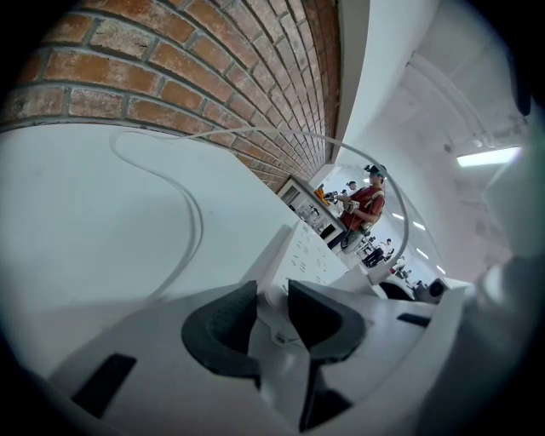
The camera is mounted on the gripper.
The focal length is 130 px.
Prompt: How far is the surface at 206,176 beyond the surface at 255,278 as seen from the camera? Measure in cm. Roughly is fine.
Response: My estimate is 8 cm.

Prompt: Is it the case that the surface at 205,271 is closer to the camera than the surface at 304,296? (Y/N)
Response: N

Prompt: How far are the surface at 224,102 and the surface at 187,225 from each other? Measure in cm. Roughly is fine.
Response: They're about 38 cm apart.

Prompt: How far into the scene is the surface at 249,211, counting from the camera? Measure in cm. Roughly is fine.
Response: Somewhere near 23 cm.

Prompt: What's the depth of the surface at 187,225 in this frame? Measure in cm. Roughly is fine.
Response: Depth: 12 cm.

